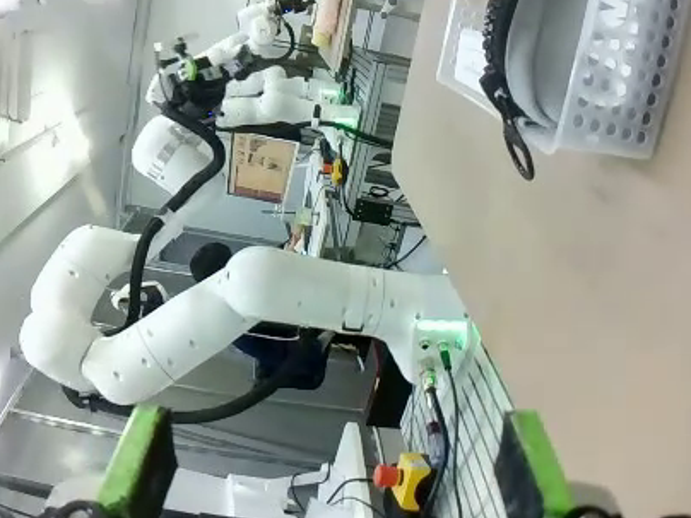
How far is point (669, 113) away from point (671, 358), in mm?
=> Estimated: 155 millimetres.
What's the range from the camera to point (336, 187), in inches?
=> Around 74 inches.
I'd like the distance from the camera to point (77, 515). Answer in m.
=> 0.08 metres.
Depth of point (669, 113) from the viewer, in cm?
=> Depth: 36 centimetres.
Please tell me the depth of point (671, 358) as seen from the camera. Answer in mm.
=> About 349 millimetres from the camera.
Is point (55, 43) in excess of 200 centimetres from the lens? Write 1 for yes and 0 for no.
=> 1
